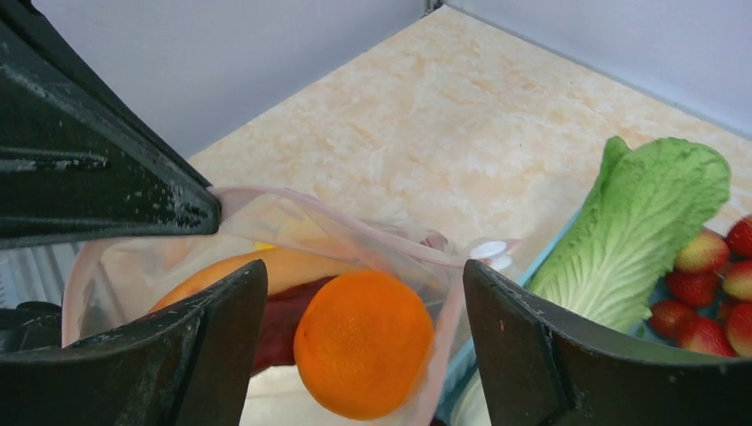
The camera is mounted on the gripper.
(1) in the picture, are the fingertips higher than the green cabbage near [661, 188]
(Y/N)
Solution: N
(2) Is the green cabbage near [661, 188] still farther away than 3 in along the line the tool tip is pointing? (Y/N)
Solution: Y
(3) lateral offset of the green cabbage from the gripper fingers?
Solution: right by 8.6 in
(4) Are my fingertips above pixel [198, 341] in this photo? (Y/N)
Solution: Y
